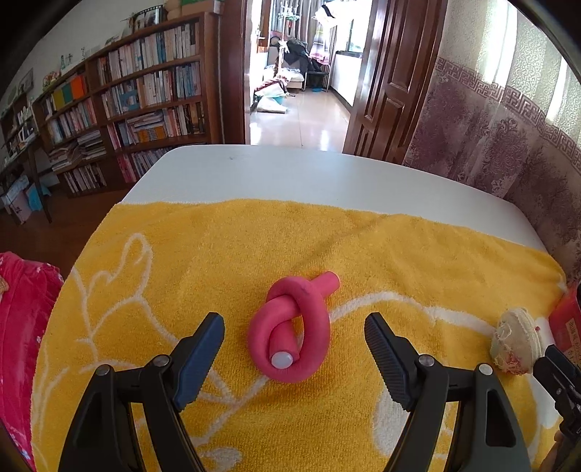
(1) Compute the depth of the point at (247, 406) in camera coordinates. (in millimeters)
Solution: Roughly 105 millimetres
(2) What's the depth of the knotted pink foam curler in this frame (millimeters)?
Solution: Roughly 126 millimetres
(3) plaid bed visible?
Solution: No
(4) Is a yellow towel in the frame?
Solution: Yes
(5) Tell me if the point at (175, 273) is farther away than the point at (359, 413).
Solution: Yes
